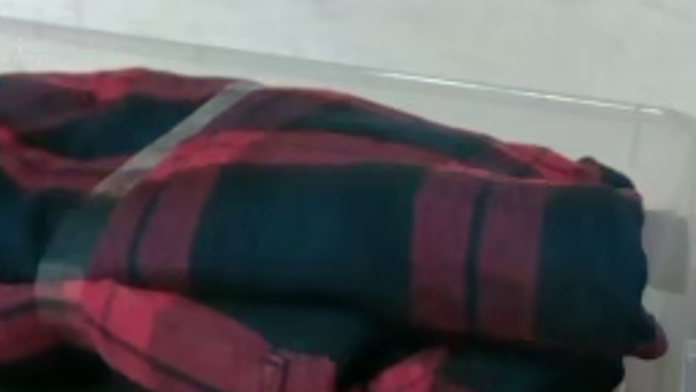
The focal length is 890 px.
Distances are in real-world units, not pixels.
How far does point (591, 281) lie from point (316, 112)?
0.117m

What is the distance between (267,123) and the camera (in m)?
0.268

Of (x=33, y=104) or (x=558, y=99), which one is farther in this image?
(x=558, y=99)

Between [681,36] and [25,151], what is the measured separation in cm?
41.6

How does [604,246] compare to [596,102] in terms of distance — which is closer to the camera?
[604,246]

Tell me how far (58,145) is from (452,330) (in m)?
0.144

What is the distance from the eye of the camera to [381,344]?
20.8 cm

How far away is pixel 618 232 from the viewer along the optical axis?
19.5 cm

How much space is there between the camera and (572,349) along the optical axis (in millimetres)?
199

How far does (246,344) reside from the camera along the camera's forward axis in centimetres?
20.5

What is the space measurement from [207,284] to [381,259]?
4.2 cm

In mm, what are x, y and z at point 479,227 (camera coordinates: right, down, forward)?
(30, 7, 200)

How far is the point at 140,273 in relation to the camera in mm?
221

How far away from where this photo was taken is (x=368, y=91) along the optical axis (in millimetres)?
406

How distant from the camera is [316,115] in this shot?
0.902ft

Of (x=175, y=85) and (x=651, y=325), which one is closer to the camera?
(x=651, y=325)

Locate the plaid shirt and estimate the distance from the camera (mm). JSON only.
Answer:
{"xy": [197, 230], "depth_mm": 220}

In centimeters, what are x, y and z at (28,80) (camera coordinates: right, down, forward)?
(-10.6, -3.8, 33.4)
